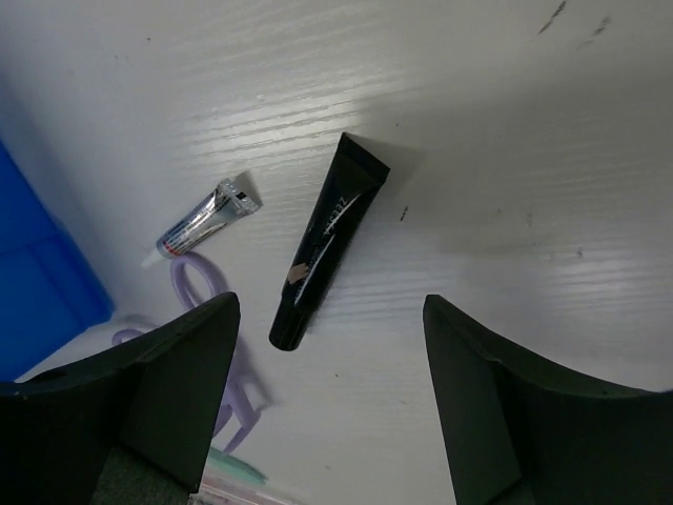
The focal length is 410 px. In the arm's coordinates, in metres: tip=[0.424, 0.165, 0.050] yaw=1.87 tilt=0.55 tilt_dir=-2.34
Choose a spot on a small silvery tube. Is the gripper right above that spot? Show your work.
Small silvery tube: at (227, 204)
Spot straight below the gripper: (354, 264)
Error right in the image ≈ -0.055 m
Error up in the image ≈ 0.024 m
Image right, in the arm's axes = (cos(yaw), sin(yaw)) = (cos(1.87), sin(1.87)) = (-0.295, 0.956)
Image up, in the arm's axes = (-sin(yaw), cos(yaw)) = (-0.956, -0.295)
Move = error right · image right + error up · image up = -0.055 · (-0.295, 0.956) + 0.024 · (-0.956, -0.295) = (-0.007, -0.060) m
Target = tip + move = (0.424, 0.165) + (-0.007, -0.060) = (0.417, 0.105) m
Distance to move = √((-0.007)² + (-0.060)²) = 0.060 m
Lined up (within 0.02 m)? 0.060 ≥ 0.02, so no
